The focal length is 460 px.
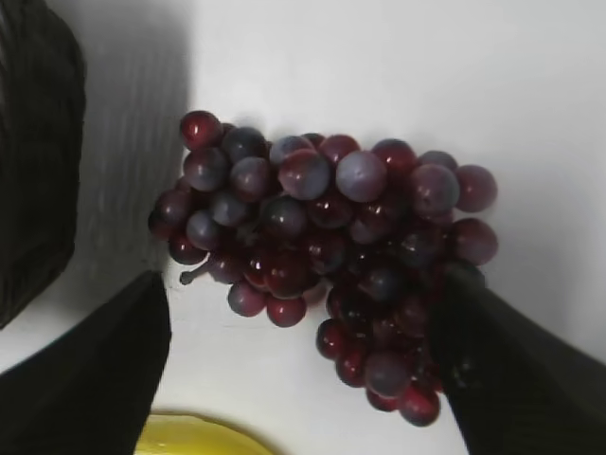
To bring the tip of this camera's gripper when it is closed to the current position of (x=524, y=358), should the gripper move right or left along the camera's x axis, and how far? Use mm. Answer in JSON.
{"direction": "right", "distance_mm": 38}

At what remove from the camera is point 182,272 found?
23.8cm

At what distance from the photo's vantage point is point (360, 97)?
210mm

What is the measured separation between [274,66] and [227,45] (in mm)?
24

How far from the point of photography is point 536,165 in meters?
0.201

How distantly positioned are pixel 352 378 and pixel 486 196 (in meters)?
0.089

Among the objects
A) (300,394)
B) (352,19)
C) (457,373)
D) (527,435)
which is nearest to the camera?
(527,435)

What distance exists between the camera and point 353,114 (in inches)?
8.33

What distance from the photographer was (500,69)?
0.198 meters

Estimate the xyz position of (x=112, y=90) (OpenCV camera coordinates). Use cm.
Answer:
(-9.5, -5.9, 23.1)

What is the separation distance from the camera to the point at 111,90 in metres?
0.231

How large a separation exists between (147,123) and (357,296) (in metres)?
0.133

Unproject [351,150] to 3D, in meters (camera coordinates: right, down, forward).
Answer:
(0.018, -0.023, 0.175)

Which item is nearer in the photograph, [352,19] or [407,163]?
[407,163]

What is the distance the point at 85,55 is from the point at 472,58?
0.597 ft

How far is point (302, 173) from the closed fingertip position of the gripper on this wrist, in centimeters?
6.0

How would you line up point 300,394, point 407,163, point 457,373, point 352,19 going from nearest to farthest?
point 457,373 < point 407,163 < point 352,19 < point 300,394

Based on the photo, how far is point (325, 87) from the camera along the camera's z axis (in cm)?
21.2

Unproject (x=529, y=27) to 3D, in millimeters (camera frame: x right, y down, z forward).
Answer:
(93, -75, 194)

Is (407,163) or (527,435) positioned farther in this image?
(407,163)

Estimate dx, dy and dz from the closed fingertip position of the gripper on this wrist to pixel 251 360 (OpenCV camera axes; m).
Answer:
(-0.027, 0.053, 0.121)

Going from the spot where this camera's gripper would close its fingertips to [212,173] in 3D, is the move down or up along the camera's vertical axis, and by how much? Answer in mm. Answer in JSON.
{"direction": "up", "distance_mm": 40}

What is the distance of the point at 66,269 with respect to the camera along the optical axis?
25.3 centimetres

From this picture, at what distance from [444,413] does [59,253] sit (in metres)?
0.201

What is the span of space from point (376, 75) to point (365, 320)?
4.19 inches

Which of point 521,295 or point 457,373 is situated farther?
point 521,295

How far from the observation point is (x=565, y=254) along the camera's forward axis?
0.205 metres
